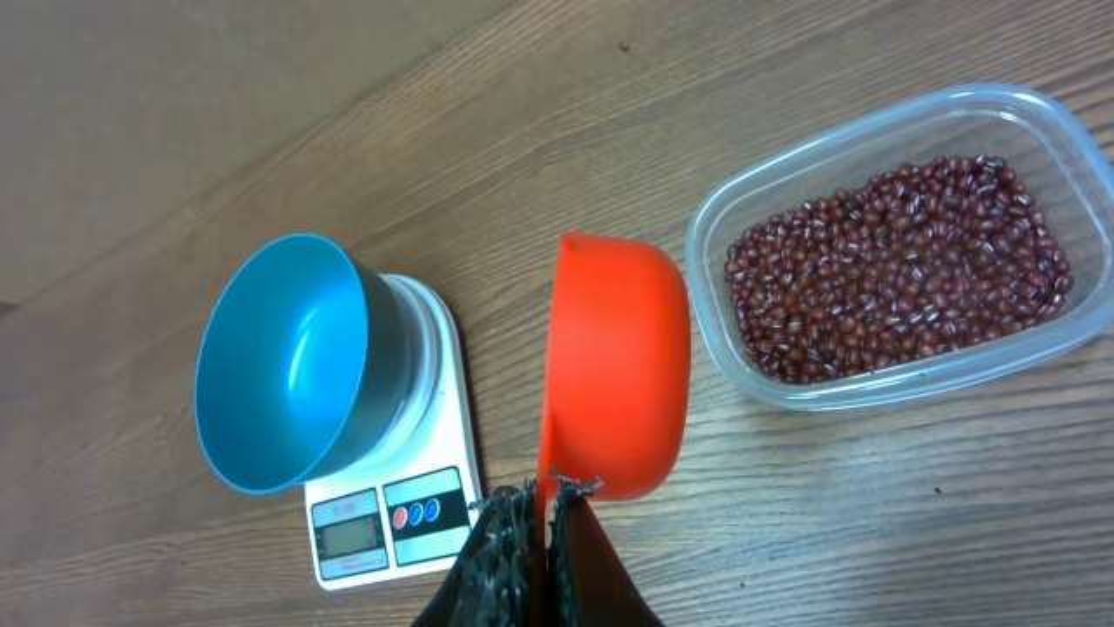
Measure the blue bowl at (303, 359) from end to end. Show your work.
True size: about 16.5 cm
Edges: (220, 476), (369, 272)
Apparent size = sqrt((369 - 220)^2 + (476 - 272)^2) = 253 px
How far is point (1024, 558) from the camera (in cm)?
24.4
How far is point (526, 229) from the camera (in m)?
0.416
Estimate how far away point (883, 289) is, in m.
0.252
